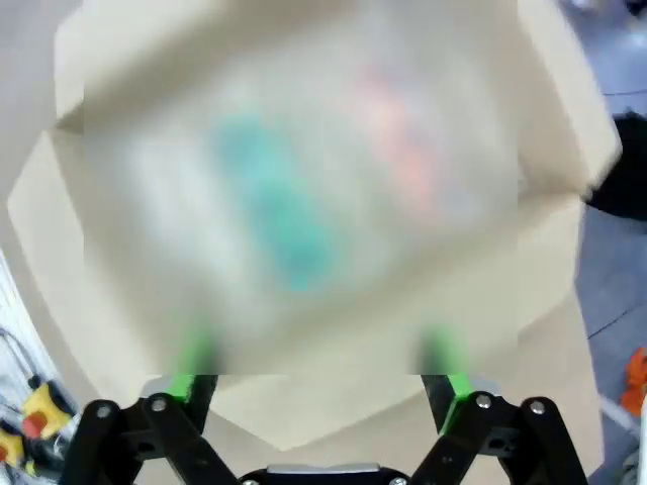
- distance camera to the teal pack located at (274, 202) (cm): 32.4
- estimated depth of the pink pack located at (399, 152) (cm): 31.9
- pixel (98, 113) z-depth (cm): 25.6
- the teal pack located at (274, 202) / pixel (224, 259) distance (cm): 6.9
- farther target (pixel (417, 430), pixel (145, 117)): pixel (417, 430)
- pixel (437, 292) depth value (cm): 25.2
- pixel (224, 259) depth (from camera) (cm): 32.8
